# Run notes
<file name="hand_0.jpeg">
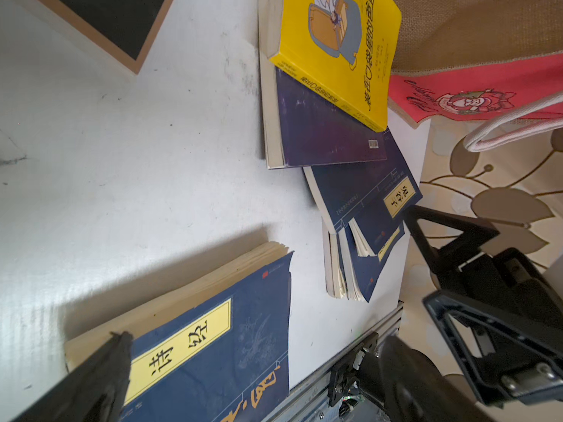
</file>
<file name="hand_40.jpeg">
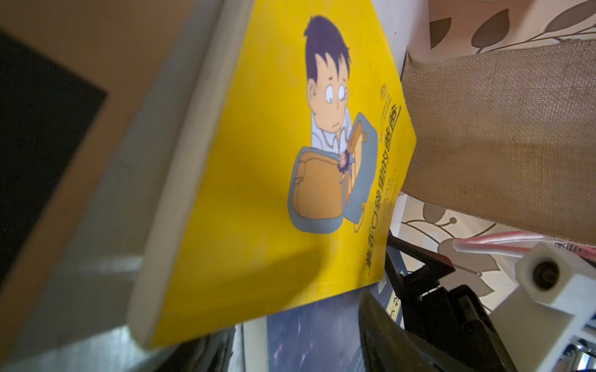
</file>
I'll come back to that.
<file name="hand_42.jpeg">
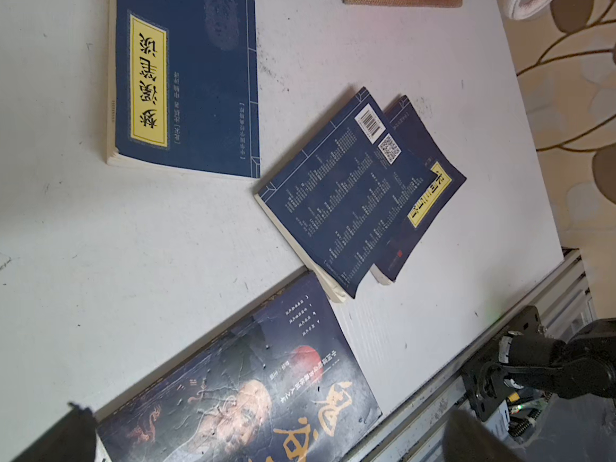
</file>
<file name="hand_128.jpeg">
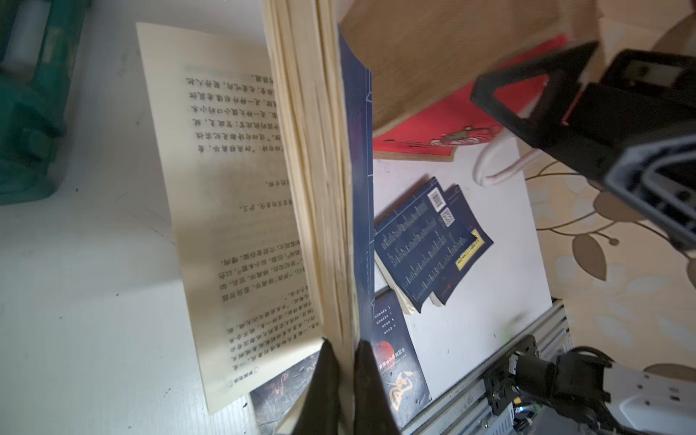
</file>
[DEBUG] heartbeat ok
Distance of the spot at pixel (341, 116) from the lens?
71 millimeters
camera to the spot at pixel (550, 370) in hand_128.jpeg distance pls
429 millimeters
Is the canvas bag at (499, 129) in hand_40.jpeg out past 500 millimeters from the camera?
nope
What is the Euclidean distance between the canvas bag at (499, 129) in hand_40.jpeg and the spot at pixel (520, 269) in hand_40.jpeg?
151 millimeters
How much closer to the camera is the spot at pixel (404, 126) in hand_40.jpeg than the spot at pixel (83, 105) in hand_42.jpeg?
49 millimeters
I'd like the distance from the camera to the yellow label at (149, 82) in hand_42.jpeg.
263 millimeters
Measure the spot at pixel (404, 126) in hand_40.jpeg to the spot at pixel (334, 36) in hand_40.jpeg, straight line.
141 millimeters
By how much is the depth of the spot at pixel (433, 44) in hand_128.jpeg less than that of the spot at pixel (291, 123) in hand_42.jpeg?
114 millimeters
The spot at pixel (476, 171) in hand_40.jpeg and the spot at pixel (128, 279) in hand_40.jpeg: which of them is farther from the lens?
the spot at pixel (476, 171) in hand_40.jpeg
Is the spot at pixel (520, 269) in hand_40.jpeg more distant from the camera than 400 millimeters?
nope
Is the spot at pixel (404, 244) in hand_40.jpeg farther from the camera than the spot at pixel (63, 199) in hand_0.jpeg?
yep
